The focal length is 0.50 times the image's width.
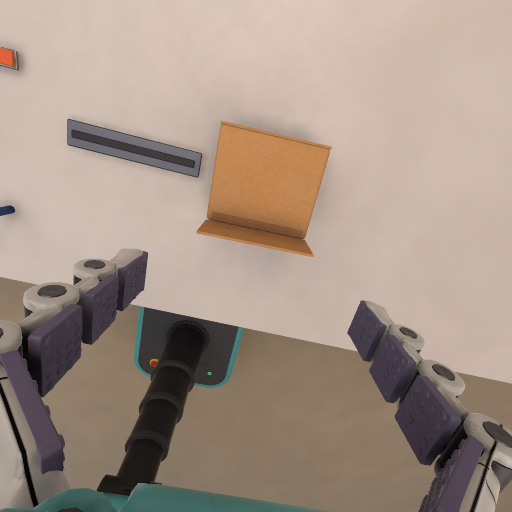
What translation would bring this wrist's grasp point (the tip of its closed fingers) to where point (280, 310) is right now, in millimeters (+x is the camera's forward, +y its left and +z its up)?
(465, -57, -102)

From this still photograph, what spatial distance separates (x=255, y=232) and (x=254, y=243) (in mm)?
51

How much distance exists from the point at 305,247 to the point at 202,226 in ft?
0.488

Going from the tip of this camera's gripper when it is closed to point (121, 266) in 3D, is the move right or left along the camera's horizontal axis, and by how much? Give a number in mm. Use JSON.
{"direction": "left", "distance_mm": 57}

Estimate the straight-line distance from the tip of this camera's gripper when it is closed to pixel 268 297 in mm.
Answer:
460

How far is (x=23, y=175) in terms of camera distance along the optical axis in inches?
20.17

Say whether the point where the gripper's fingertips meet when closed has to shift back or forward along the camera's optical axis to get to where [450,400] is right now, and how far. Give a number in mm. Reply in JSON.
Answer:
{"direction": "back", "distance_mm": 58}

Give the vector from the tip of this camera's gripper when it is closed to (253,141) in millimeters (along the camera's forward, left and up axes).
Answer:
(232, 2, 181)

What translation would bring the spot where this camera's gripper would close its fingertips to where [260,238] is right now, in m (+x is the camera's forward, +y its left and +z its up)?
(0.235, -0.008, 0.046)

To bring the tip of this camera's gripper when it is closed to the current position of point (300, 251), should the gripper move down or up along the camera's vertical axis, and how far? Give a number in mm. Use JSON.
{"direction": "up", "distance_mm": 27}

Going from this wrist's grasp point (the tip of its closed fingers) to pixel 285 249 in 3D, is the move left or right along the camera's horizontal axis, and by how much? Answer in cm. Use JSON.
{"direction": "right", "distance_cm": 4.1}

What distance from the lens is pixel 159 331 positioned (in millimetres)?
1230

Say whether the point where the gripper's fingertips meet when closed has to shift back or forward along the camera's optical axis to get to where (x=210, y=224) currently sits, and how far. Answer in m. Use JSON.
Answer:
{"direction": "forward", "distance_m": 0.247}

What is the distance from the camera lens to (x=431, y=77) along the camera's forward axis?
455 millimetres

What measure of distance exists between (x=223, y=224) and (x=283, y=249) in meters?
0.106

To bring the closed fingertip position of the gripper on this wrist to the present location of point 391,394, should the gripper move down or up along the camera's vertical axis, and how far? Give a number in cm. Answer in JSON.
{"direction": "down", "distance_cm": 3.5}

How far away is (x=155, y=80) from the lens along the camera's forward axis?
0.458 metres

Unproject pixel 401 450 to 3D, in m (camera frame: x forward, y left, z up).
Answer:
(1.848, -0.992, -1.326)

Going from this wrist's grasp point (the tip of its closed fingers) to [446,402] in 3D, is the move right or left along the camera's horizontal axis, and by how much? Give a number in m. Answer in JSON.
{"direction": "right", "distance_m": 0.063}

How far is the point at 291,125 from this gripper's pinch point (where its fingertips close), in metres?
0.423
